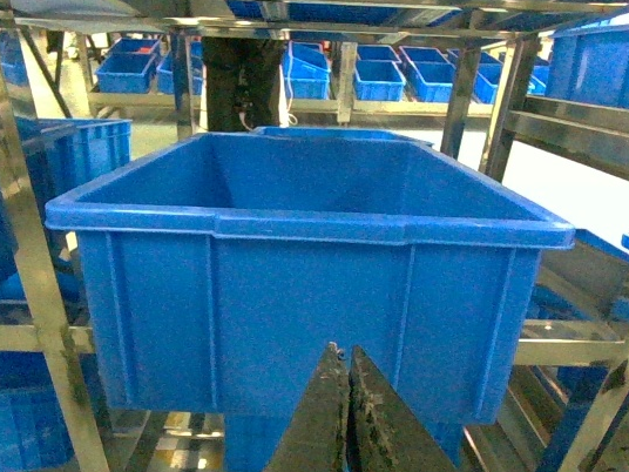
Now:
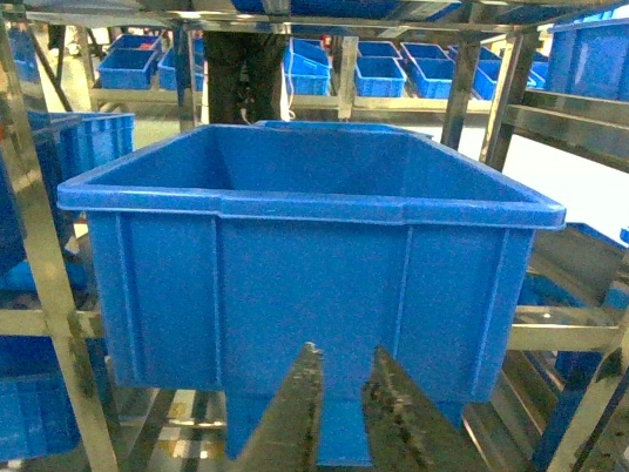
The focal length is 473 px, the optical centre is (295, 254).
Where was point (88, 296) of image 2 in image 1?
[81, 311]
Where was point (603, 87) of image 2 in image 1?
[605, 93]
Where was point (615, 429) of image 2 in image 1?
[620, 443]
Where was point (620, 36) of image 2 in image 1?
[621, 43]
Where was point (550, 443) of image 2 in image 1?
[555, 456]
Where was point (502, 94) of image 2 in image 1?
[503, 100]
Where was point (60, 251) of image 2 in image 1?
[51, 263]
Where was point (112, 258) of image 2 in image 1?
[103, 279]
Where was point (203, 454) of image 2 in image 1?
[201, 465]
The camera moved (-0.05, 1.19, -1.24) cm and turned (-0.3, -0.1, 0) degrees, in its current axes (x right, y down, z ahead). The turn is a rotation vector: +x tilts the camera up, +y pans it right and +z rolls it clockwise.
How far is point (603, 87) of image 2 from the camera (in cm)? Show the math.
Match in image 1: (605, 93)
Lens distortion: small
Corrected for the turn = (605, 93) rotated by (0.3, 0.1, 0) degrees = (607, 90)
Parallax in x = 607 - 603 = 4 px, too small to triangulate
Estimated depth: about 95.1 cm
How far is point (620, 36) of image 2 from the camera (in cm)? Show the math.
Match in image 1: (621, 43)
Lens distortion: small
Corrected for the turn = (621, 43) rotated by (0.3, 0.1, 0) degrees = (623, 40)
Parallax in y = 40 - 36 = 4 px, too small to triangulate
Estimated depth: about 90.7 cm
